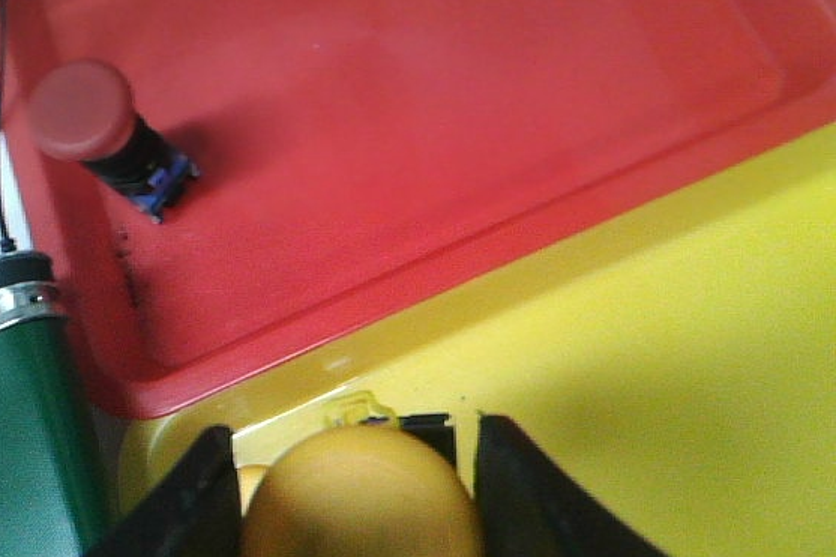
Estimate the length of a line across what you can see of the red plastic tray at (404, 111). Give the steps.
Actual span ≈ 27.3 cm
Edges: (18, 176), (704, 176)
Span in the image = 704 - 18 = 686 px
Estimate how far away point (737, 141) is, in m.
0.272
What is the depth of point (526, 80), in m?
0.318
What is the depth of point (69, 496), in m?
0.235
